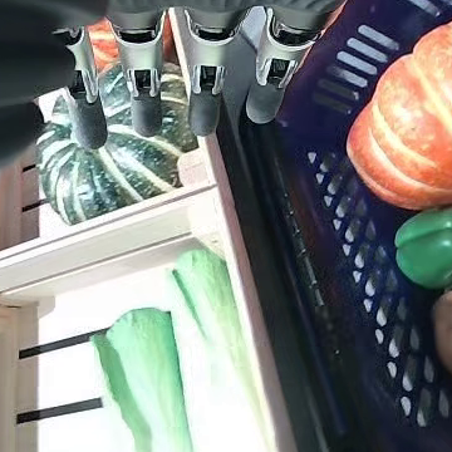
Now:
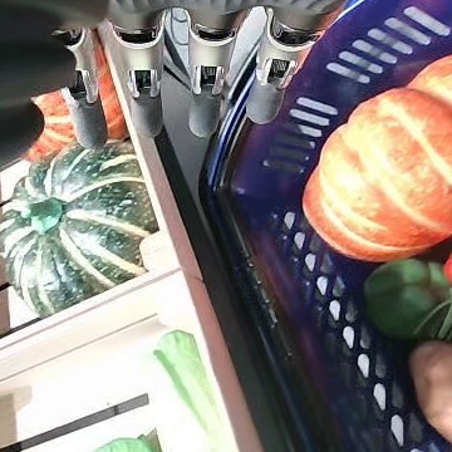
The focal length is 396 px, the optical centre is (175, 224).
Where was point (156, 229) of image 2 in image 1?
[194, 148]
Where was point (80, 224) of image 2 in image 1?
[119, 137]
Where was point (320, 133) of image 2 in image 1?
[376, 69]
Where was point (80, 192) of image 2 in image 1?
[122, 107]
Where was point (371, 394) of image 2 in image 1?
[388, 334]
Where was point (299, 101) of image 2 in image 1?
[360, 29]
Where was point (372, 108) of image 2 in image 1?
[443, 33]
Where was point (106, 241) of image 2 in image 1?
[143, 156]
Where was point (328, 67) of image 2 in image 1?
out of view
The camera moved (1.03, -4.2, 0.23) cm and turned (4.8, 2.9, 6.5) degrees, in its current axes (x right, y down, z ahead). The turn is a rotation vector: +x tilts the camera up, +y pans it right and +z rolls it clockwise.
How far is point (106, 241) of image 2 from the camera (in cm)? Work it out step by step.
Same point in image 1: (143, 156)
Lens distortion: small
With the camera's turn undone = (143, 156) rotated by (-4.8, -2.9, -6.5) degrees = (118, 195)
Shift in y = 195 - 241 = -46 px
Pixels from centre = 195 - 224 = -29 px
Depth = (focal length * move down - pixels from centre * move ahead) / shift = (396 * (-4.2) - (-29) * 0.23) / (-46) = (-1663.2 - (-6.67)) / (-46) = -1656.53 / (-46) = 36.0 cm
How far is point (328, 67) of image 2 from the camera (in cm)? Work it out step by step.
Same point in image 1: out of view, so can't triangulate
Estimated depth: about 35.5 cm
